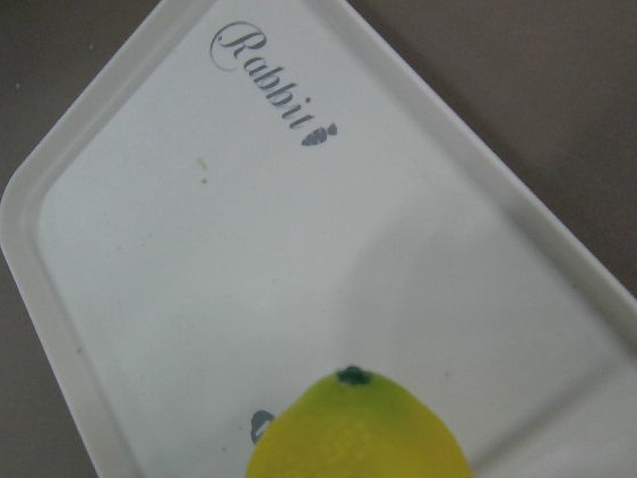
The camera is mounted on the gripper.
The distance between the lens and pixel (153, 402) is 24.5 cm.
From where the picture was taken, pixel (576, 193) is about 18.2 cm away.
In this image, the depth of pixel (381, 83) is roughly 21.6 cm.
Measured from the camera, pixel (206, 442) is 23.0 cm away.
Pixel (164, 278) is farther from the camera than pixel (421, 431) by 9.8 cm.
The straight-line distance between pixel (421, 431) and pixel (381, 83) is 13.6 cm.
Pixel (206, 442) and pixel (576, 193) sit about 18.1 cm from each other.
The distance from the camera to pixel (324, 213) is 22.0 cm.
